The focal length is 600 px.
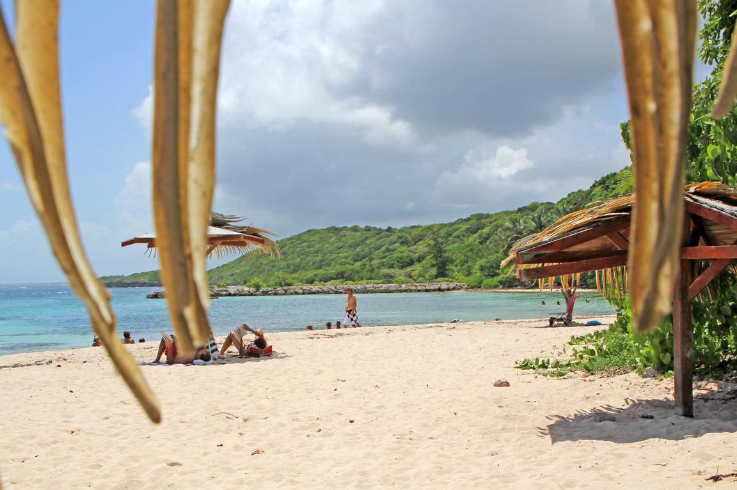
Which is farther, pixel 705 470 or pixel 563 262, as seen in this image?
pixel 563 262

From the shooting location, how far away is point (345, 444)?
567 centimetres

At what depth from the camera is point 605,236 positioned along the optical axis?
18.0ft

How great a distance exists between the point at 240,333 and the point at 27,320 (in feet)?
115

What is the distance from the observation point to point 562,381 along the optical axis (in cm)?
800

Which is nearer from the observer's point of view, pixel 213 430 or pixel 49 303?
pixel 213 430

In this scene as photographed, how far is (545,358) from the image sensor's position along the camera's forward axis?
33.6 ft

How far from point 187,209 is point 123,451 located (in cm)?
600

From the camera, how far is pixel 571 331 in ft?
51.6

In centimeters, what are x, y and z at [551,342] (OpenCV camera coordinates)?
(403, 214, 1312)

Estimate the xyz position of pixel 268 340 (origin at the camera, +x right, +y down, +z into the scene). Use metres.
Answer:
(-2.64, 2.53, 15.69)

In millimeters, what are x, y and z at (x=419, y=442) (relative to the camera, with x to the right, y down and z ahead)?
(479, 1862, 5610)

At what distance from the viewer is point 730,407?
19.1 feet

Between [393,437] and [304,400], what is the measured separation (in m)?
2.08

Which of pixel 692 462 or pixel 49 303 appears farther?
pixel 49 303

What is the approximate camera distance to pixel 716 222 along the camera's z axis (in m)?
4.88

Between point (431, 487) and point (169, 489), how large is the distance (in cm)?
205

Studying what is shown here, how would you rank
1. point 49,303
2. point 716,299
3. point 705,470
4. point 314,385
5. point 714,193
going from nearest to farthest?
point 705,470
point 714,193
point 716,299
point 314,385
point 49,303

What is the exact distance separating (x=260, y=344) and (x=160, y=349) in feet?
6.26

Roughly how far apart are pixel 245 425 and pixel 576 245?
155 inches

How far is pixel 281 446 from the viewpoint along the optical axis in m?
5.69

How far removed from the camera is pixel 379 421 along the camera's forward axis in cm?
640

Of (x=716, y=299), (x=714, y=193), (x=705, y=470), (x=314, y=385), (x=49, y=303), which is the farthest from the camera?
(x=49, y=303)
